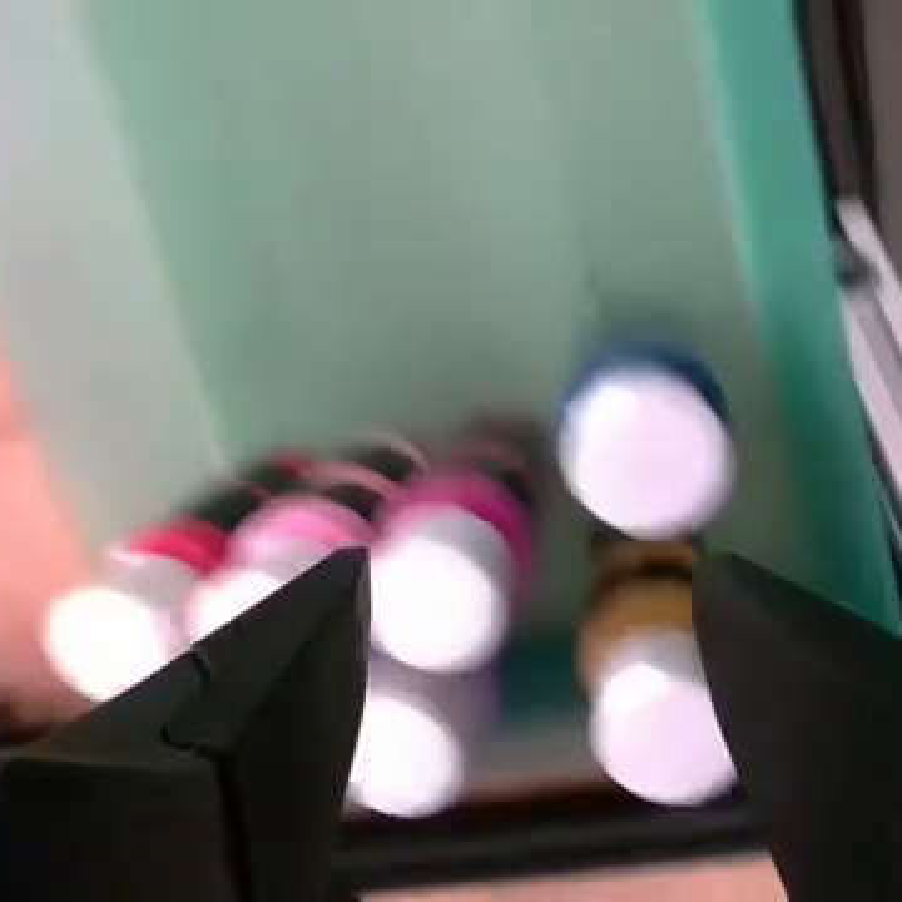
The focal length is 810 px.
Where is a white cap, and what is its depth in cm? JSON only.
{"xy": [642, 442], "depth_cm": 13.9}
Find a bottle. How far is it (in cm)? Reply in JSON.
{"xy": [114, 625], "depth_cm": 17.1}
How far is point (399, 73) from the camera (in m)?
0.223
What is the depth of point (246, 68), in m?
0.229
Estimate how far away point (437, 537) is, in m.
0.156
